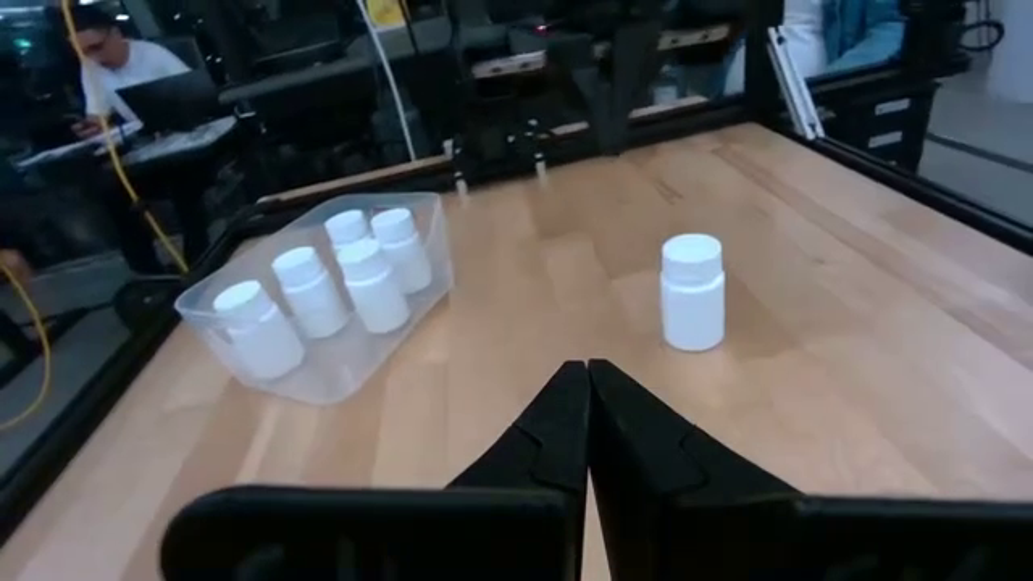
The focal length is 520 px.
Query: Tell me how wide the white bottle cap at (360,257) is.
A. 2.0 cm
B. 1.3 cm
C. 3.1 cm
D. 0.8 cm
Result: C
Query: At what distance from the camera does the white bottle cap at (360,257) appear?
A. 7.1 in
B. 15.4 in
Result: B
